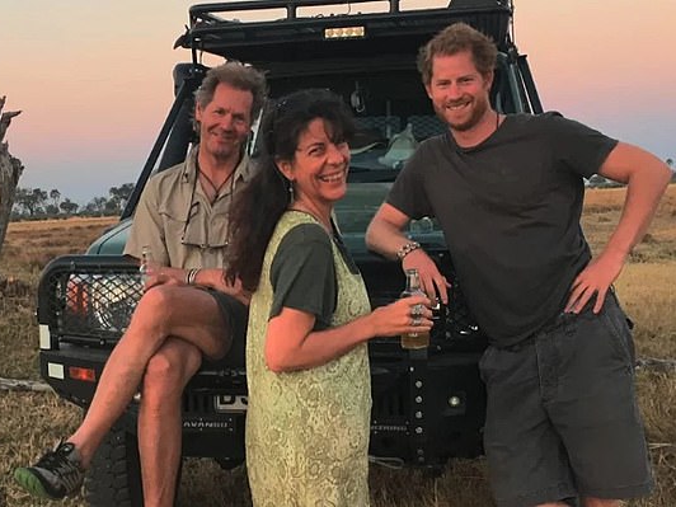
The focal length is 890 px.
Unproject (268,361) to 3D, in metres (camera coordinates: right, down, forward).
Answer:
(-0.20, 0.31, 2.57)

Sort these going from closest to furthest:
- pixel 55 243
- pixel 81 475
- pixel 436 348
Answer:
pixel 81 475 → pixel 436 348 → pixel 55 243

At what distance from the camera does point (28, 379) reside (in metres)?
7.65

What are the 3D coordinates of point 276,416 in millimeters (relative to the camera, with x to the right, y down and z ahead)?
(-182, 481, 2629)

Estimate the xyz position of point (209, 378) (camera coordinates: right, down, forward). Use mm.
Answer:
(-509, 491, 3502)

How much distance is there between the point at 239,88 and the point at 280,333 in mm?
1644

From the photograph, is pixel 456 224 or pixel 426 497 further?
pixel 426 497

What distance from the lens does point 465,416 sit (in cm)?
351

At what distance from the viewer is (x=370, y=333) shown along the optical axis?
2563mm

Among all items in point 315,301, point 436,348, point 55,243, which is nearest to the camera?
point 315,301

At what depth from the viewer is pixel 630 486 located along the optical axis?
10.2ft

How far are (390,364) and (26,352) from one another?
630cm

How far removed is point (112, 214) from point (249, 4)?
6674cm

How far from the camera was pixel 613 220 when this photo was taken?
33622mm

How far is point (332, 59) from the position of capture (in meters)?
5.41

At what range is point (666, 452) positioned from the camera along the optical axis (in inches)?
187

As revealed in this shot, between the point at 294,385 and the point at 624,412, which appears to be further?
the point at 624,412

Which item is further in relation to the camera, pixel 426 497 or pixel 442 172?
pixel 426 497

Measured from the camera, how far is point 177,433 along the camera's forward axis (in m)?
3.23

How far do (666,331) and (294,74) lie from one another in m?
5.94

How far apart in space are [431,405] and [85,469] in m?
1.31

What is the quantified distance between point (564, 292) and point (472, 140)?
2.10 feet

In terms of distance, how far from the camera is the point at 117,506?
3.87m
